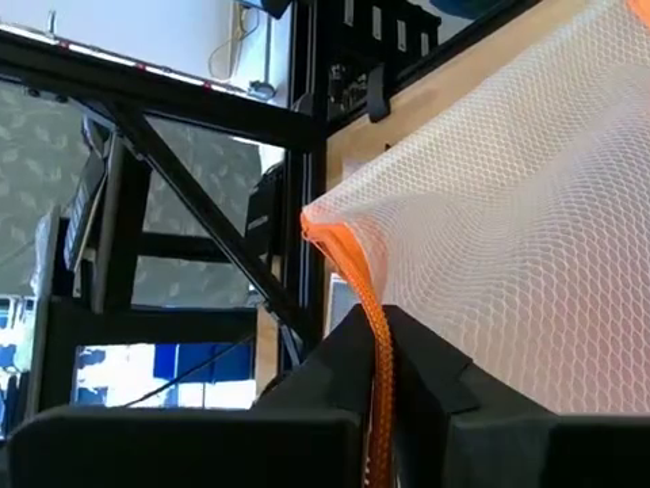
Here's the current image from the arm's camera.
Operator: Between point 209,31 and point 72,164, what's the distance? Measure in centimeters. Reply in plain English.
Robot: roughly 131.5 centimeters
Operator: how far away is point 194,248 from the camera in this shot
Measure in centimeters. Reply in plain English.
Robot: It's roughly 133.0 centimeters from the lens.
Operator: Report the point-to-point distance between point 194,248 and point 285,460. Measure in centimeters. Reply in plain English.
Robot: Roughly 135.2 centimeters in a straight line.
